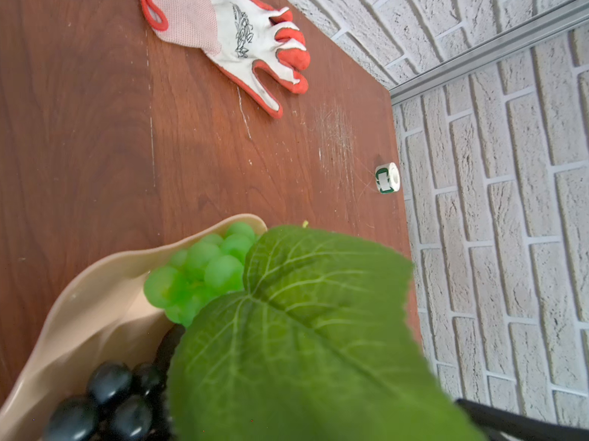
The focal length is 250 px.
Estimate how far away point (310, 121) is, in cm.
35.9
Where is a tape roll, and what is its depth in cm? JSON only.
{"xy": [388, 172], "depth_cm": 48.8}
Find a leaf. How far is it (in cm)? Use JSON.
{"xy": [300, 361], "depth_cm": 5.6}
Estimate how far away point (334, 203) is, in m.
0.377
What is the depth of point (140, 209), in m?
0.192
